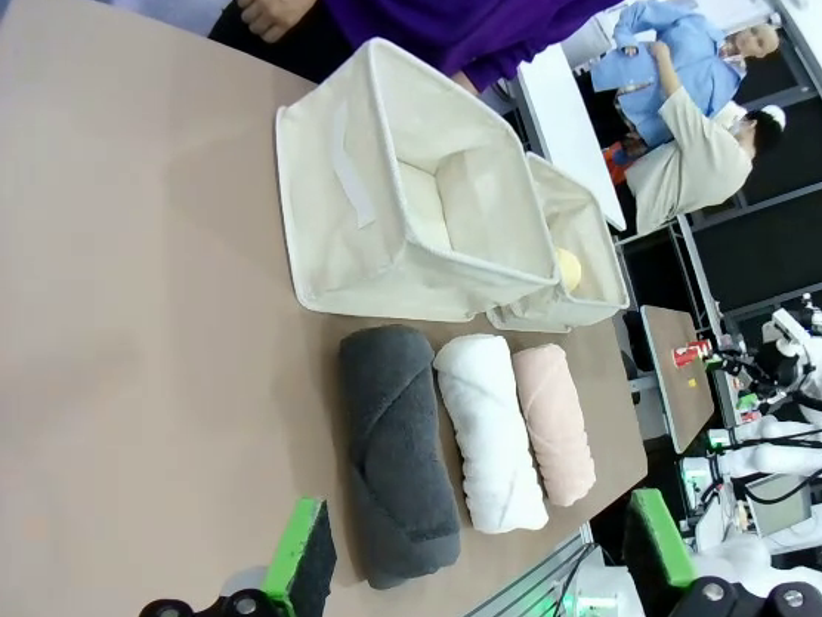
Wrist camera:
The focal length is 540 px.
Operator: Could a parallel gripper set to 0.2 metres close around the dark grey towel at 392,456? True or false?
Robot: True
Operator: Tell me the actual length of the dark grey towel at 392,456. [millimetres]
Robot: around 206 millimetres
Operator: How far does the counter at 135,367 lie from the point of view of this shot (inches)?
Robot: Estimated at 12.1 inches.
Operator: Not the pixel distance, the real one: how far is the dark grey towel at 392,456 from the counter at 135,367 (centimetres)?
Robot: Close to 20.6 centimetres.
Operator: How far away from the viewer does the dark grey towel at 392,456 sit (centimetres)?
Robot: I'd say 41.6 centimetres.
